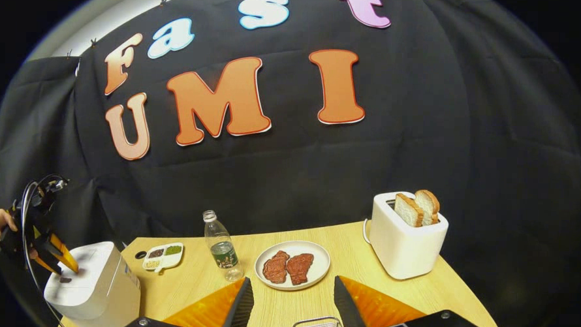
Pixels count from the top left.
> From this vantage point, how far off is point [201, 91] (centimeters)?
The camera sees point [201, 91] at a depth of 65.4 cm.
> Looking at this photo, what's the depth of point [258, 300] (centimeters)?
The distance between the camera and point [258, 300] comes out to 37.1 cm.
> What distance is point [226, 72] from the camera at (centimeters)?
The estimated depth of point [226, 72] from the camera is 63.9 cm.
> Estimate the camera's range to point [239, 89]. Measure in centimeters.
Looking through the camera, point [239, 89] is about 65.1 cm away.
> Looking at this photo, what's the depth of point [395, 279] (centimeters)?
The image puts point [395, 279] at a depth of 36.3 cm.
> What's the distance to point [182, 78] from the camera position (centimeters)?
From where the picture was taken, point [182, 78] is about 64.3 cm away.
